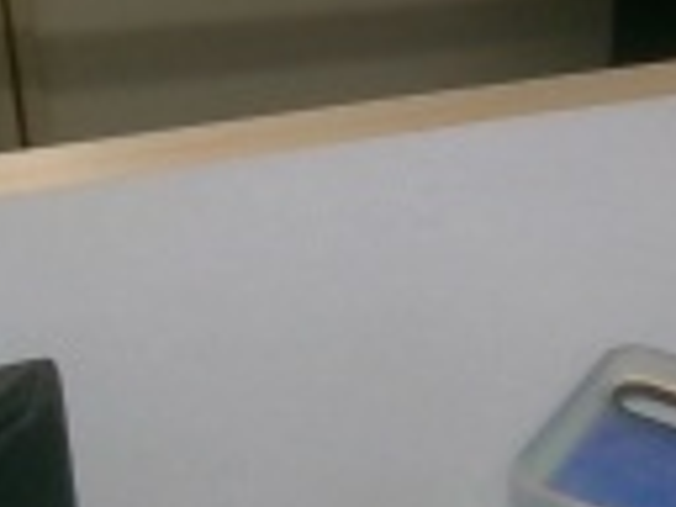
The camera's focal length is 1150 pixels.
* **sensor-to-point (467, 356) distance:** 311mm
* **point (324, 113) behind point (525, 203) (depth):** 150mm
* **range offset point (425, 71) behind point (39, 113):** 264mm
